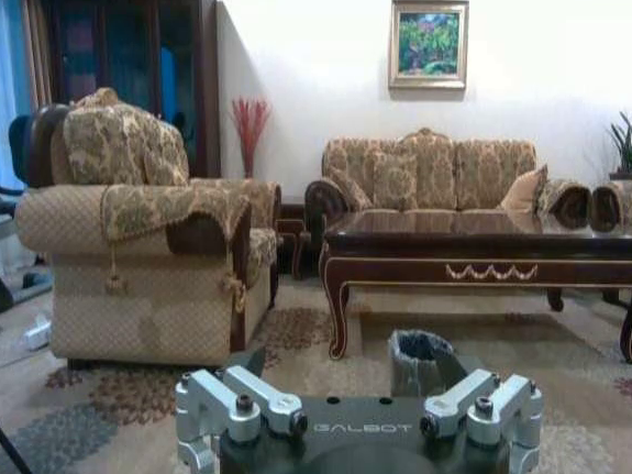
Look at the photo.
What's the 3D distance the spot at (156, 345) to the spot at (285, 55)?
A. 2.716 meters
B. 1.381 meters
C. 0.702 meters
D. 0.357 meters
A. 2.716 meters
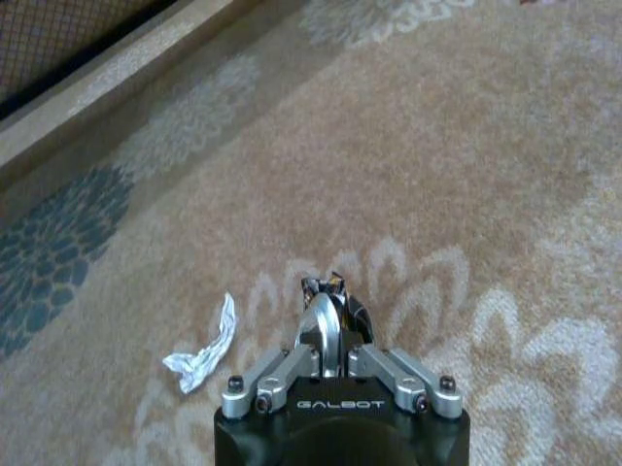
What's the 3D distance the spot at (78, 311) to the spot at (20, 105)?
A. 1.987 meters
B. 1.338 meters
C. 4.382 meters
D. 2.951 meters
B. 1.338 meters
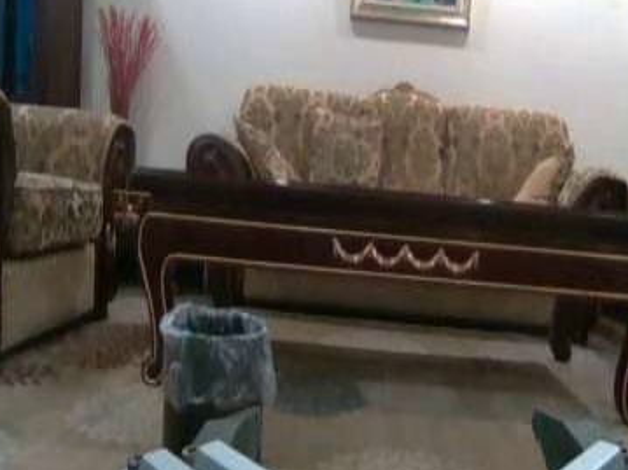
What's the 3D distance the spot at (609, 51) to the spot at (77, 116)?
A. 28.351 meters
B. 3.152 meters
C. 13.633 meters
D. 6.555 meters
B. 3.152 meters
